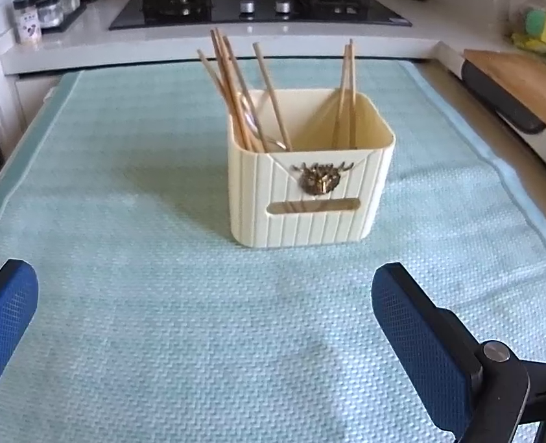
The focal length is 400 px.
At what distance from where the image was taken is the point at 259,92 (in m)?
0.44

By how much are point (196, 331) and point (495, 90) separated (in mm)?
678

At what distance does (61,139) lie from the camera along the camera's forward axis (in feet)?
1.85

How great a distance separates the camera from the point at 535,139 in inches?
22.63

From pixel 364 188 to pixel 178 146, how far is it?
0.30 metres

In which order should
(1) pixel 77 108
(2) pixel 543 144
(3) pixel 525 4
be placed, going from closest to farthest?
(2) pixel 543 144
(1) pixel 77 108
(3) pixel 525 4

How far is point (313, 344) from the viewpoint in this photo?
35.6 centimetres

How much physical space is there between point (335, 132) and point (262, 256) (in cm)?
17.1

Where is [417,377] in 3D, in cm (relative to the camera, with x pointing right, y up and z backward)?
(3.7, -4.0, -9.1)

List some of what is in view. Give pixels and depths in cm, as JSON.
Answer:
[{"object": "cream holder", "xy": [308, 189], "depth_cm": 38.4}, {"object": "chopsticks", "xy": [238, 94], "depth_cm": 41.6}]

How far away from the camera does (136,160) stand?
1.764 feet

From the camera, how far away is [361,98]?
0.44 m

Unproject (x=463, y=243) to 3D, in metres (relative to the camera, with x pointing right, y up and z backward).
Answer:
(0.237, -0.035, -0.457)

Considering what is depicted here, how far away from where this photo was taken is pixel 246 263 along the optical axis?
423 millimetres

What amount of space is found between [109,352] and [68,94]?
22.00 inches

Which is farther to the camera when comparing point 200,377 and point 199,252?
point 199,252

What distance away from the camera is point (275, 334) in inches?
14.31

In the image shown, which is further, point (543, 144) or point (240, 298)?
point (543, 144)
